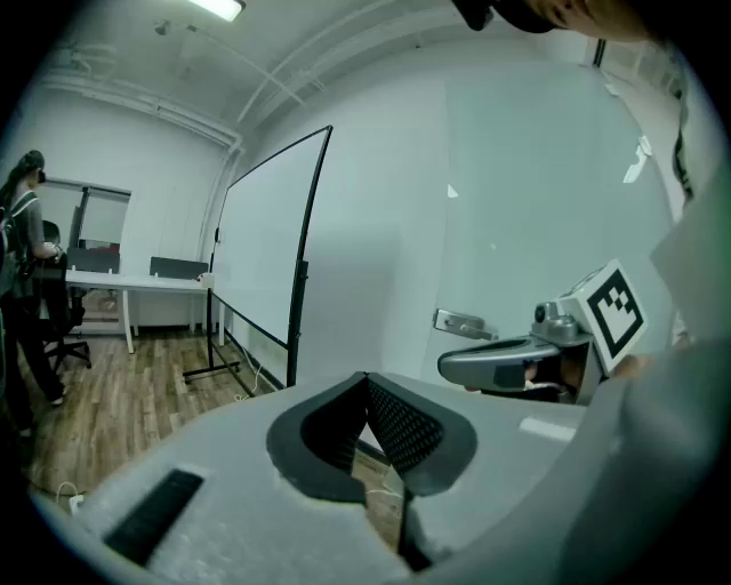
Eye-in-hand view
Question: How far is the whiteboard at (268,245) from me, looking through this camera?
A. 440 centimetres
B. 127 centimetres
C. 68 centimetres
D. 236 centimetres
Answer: C

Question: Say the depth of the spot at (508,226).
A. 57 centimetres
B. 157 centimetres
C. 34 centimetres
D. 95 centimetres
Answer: A

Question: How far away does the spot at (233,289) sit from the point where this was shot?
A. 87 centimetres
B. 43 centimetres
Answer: A

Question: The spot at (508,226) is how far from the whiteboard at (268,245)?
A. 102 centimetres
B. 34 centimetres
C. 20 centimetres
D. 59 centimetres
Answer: A

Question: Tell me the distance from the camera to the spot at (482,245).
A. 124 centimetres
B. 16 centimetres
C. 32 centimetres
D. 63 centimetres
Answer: D

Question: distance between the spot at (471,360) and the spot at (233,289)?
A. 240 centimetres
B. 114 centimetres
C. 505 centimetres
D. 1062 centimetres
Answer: B

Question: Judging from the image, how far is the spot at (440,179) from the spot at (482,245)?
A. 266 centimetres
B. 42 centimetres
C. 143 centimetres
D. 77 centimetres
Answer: B

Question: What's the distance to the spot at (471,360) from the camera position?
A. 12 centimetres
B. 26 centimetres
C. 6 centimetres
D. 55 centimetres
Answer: A

